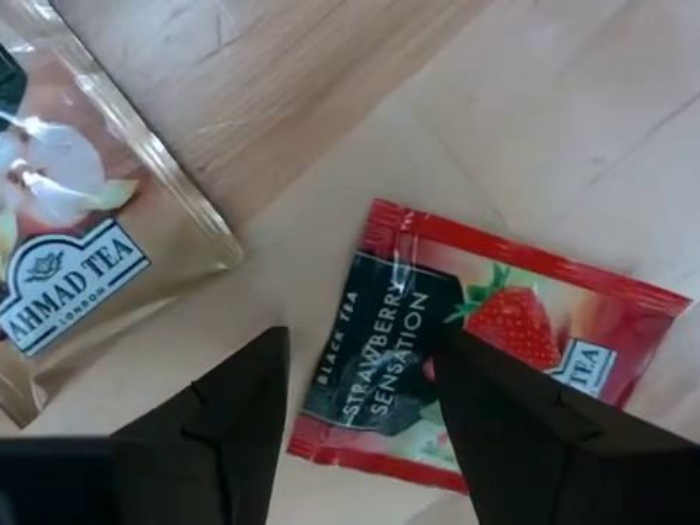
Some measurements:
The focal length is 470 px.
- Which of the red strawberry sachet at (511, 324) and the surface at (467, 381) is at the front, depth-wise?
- the surface at (467, 381)
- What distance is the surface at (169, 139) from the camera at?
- 9.3cm
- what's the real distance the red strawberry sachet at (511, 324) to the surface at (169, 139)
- 8.6cm
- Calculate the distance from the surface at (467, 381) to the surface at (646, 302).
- 6.0cm
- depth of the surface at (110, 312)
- 9.7cm
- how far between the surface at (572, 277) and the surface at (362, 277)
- 4.9cm
